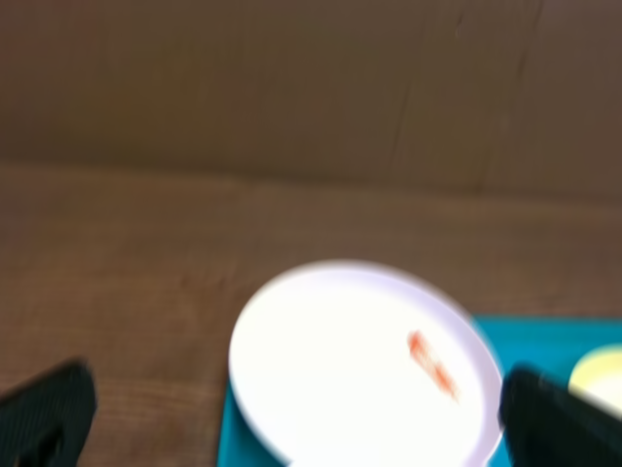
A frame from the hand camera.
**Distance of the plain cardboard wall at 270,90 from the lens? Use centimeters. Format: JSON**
{"answer_cm": 55.1}

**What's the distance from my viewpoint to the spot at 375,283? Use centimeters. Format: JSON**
{"answer_cm": 35.4}

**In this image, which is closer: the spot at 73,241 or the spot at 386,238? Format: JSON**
{"answer": "spot at 73,241"}

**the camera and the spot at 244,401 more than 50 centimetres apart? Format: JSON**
{"answer": false}

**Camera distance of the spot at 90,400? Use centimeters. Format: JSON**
{"answer_cm": 9.2}

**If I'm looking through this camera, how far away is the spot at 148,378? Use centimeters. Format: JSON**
{"answer_cm": 29.3}

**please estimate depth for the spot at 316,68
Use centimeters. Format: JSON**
{"answer_cm": 53.8}

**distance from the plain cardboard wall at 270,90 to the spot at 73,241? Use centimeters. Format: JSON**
{"answer_cm": 30.2}

